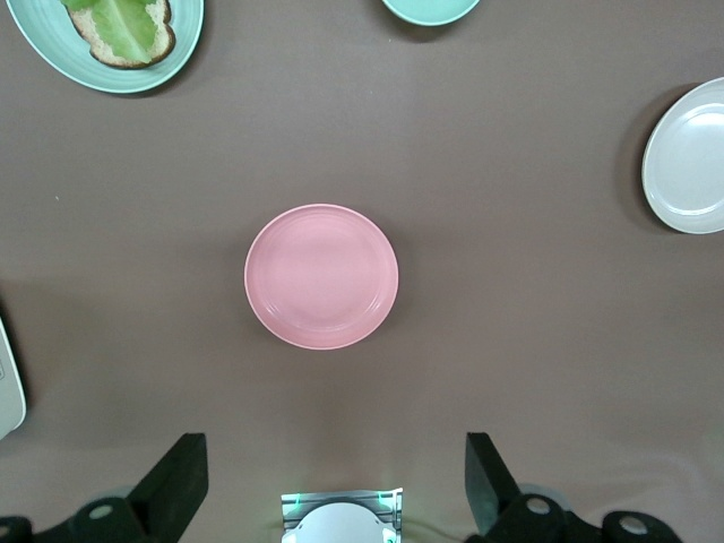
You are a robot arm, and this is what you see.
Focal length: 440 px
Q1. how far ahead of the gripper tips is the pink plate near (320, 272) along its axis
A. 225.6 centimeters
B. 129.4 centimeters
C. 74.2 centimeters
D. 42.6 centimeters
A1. D

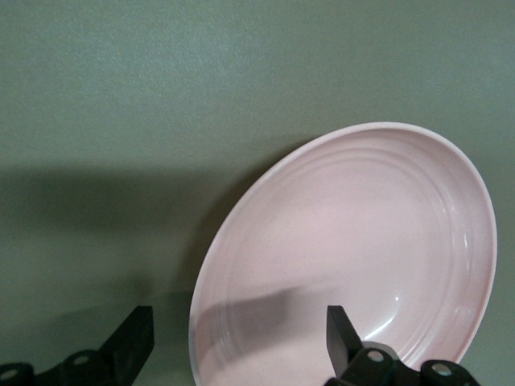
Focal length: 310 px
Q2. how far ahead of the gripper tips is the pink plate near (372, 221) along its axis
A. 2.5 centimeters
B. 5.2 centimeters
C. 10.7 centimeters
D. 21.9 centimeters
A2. A

